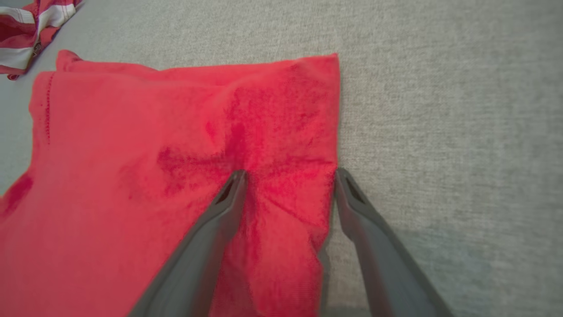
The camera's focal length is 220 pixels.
* **estimated depth of the spot at pixel 345,14 (millimeters):** 111
* **estimated depth of the spot at pixel 265,283 (millimeters):** 89
* **estimated depth of the spot at pixel 294,47 (millimeters):** 117
* **estimated depth of the spot at pixel 135,50 (millimeters):** 183
